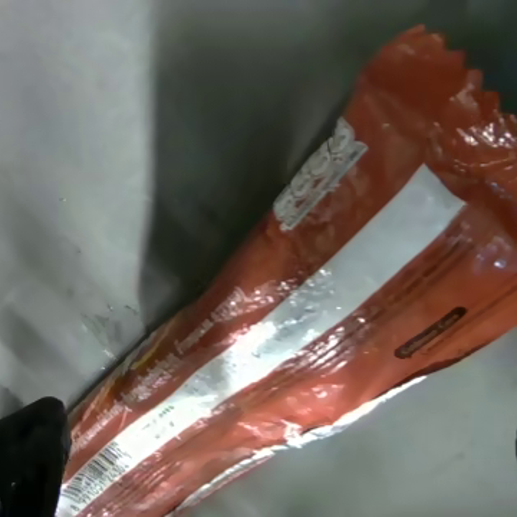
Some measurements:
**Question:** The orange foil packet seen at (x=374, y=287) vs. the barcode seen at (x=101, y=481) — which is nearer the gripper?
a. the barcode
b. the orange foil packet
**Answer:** b

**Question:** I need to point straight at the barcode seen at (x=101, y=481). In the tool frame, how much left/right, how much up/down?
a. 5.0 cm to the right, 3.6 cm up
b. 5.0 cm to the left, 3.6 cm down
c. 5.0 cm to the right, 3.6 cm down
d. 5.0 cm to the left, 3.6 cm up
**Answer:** b

